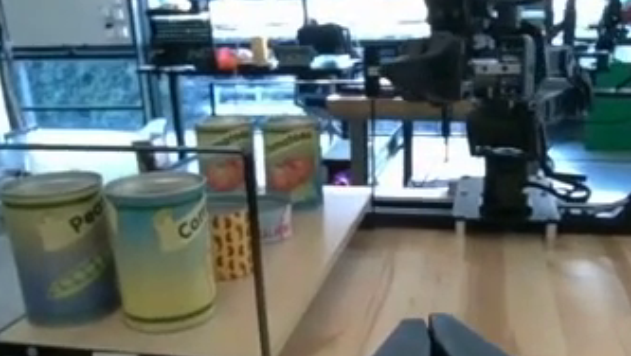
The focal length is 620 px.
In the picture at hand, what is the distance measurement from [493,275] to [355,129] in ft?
4.928

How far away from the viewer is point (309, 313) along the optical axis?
54.8 cm

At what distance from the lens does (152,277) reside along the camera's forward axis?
1.395 feet

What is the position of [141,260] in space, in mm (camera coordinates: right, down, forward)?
(-117, 56, 423)

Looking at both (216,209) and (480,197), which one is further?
(480,197)

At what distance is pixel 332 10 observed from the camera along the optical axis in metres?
4.057

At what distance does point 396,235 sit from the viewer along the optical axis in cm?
74.0

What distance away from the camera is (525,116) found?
684mm

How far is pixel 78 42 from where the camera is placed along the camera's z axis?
451.7cm

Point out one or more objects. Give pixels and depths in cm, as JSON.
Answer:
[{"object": "shelf", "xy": [307, 267], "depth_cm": 53.8}]

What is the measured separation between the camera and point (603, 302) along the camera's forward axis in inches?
21.18

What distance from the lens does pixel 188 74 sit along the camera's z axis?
4.241m

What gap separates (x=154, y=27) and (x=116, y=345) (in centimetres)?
409.7

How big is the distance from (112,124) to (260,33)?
1322 millimetres

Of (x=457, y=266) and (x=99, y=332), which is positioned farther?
(x=457, y=266)

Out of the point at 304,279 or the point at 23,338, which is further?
the point at 304,279

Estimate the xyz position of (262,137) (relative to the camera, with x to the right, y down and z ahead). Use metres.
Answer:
(-0.057, -0.044, 0.698)

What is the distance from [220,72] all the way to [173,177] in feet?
12.411
